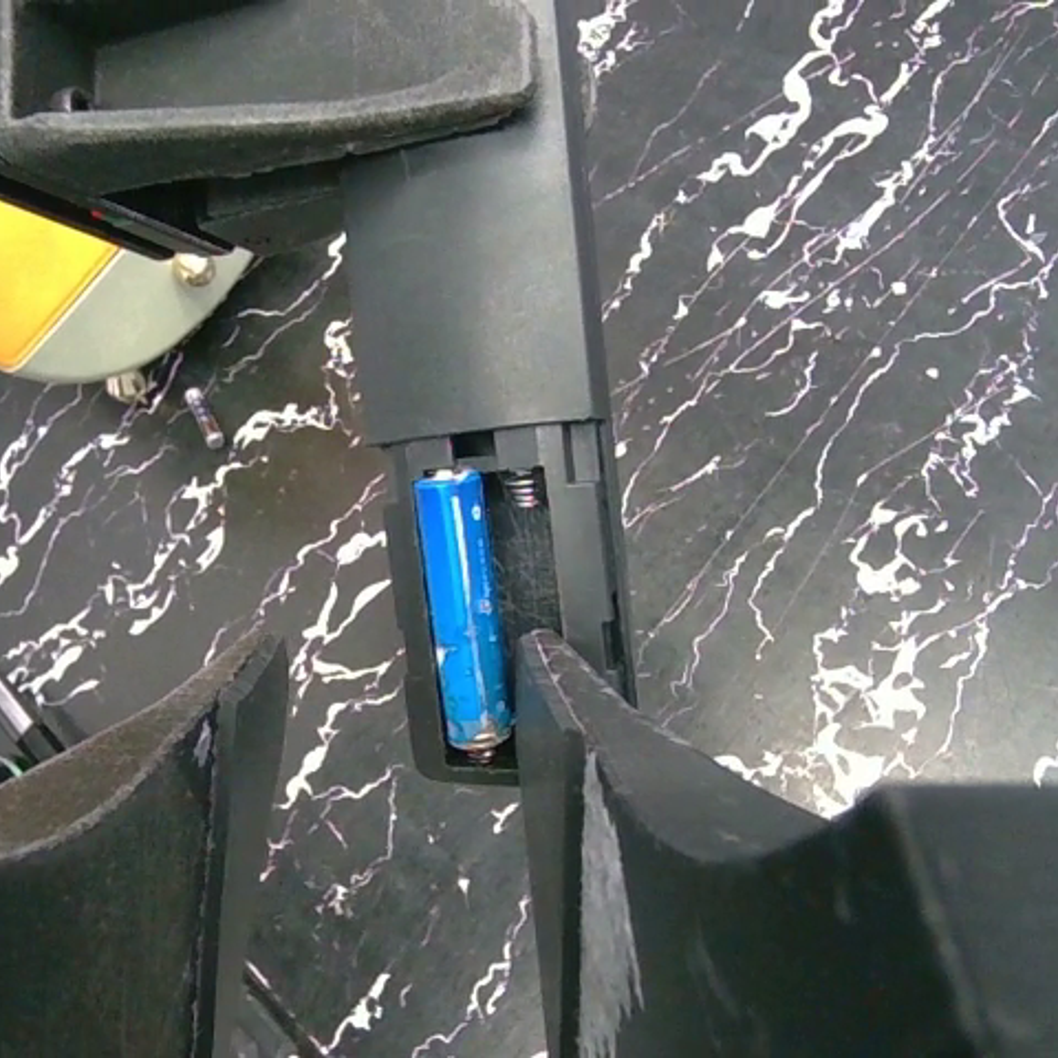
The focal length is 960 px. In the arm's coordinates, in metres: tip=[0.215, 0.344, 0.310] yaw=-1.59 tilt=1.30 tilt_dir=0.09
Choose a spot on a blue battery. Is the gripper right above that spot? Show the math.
Blue battery: at (448, 494)
Spot straight below the gripper: (396, 651)
Error right in the image ≈ 0.015 m
Error up in the image ≈ 0.017 m
Image right, in the arm's axes = (cos(yaw), sin(yaw)) = (cos(-1.59), sin(-1.59)) = (-0.019, -1.000)
Image up, in the arm's axes = (-sin(yaw), cos(yaw)) = (1.000, -0.019)
Move = error right * image right + error up * image up = 0.015 * (-0.019, -1.000) + 0.017 * (1.000, -0.019) = (0.017, -0.015) m
Goal = tip + move = (0.215, 0.344) + (0.017, -0.015) = (0.232, 0.329) m
Length of the move = sqrt(0.017^2 + (-0.015)^2) = 0.023 m
Lined up (within 0.02 m)? 0.023 >= 0.02, so no
